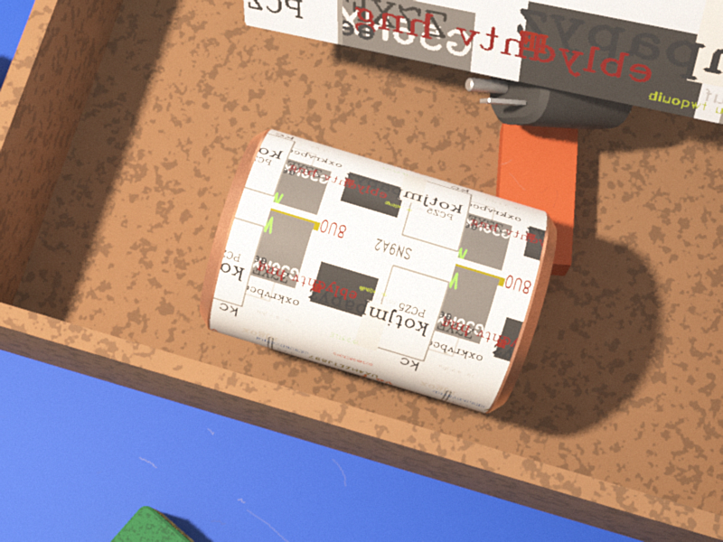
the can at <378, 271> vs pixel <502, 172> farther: pixel <502, 172>
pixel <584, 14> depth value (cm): 46
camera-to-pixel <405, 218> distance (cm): 46
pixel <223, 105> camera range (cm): 56
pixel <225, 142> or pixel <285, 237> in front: pixel <285, 237>
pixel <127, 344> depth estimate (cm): 46
